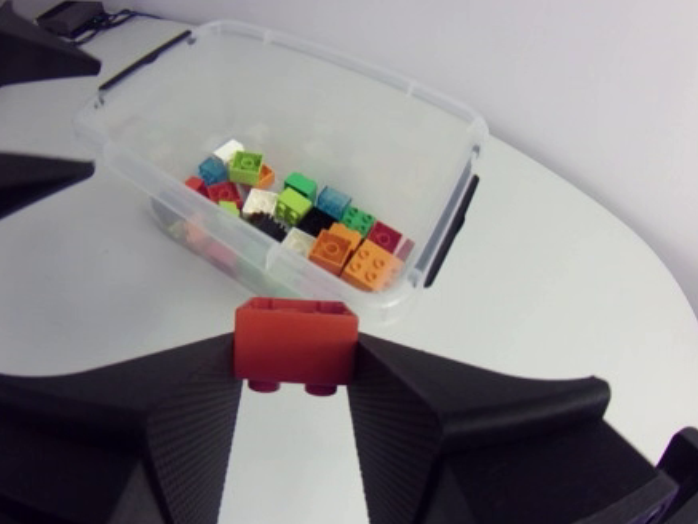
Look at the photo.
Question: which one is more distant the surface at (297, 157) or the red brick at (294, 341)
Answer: the surface at (297, 157)

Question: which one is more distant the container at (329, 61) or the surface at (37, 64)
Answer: the container at (329, 61)

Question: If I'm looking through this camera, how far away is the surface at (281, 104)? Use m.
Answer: roughly 0.331 metres

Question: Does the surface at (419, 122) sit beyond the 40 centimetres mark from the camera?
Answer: nope

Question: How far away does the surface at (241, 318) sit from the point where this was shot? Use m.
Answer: roughly 0.095 metres

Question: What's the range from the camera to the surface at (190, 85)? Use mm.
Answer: roughly 299 millimetres

